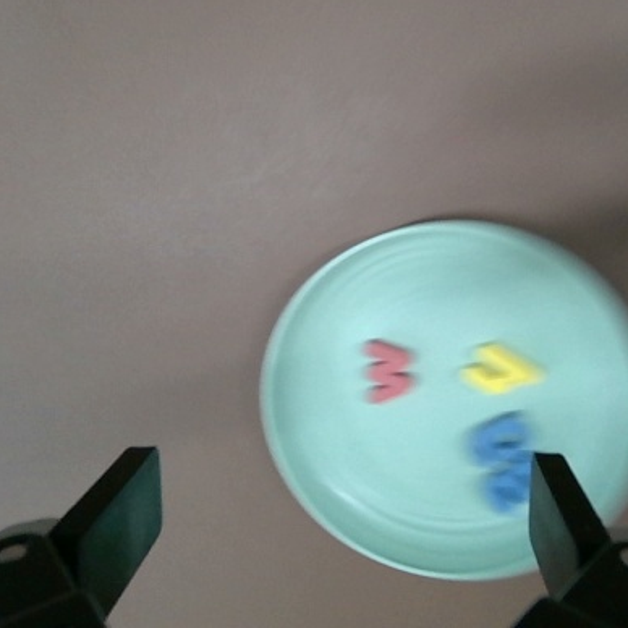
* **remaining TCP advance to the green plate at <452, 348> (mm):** 183
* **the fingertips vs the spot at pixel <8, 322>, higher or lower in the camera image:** lower
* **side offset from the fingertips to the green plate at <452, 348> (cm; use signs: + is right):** +4.6
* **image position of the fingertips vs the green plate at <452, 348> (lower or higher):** lower
